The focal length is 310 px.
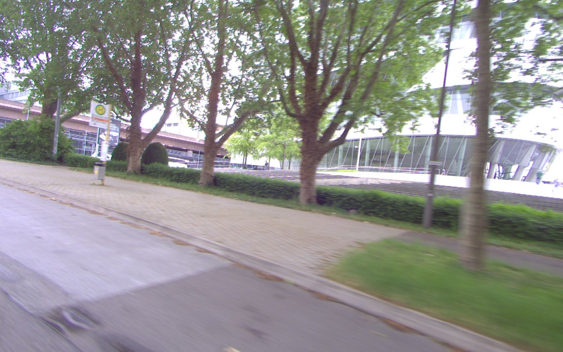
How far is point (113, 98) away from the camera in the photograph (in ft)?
85.6

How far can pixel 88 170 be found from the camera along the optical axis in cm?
2432

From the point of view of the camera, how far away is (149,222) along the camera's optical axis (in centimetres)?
705

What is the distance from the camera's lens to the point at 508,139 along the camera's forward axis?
184ft

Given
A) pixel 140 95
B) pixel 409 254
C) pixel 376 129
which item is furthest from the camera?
pixel 140 95

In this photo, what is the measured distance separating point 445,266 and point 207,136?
15444 millimetres

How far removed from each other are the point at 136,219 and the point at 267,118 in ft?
61.0

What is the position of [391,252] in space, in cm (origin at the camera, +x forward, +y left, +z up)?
(575, -208, -139)

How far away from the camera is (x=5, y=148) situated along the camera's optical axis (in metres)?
28.1

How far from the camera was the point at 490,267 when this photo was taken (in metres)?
6.06

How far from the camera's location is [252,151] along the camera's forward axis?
1879 inches

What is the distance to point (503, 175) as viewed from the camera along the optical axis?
77.9 m

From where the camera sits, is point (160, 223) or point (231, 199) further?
point (231, 199)

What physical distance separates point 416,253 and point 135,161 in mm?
20587

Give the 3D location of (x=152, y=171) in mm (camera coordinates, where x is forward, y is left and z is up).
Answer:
(22171, 9241, 266)

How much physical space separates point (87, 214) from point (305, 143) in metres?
9.68

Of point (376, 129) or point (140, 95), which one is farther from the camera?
point (140, 95)

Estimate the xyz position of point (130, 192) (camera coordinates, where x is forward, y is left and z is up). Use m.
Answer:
(12.57, 6.15, -0.63)

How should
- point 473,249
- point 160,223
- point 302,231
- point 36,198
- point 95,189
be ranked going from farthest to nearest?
point 95,189 → point 36,198 → point 302,231 → point 160,223 → point 473,249

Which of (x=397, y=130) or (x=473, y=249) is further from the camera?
(x=397, y=130)

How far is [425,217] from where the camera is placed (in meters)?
12.3

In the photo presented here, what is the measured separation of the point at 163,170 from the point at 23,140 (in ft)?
50.4

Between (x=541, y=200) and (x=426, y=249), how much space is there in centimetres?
1942
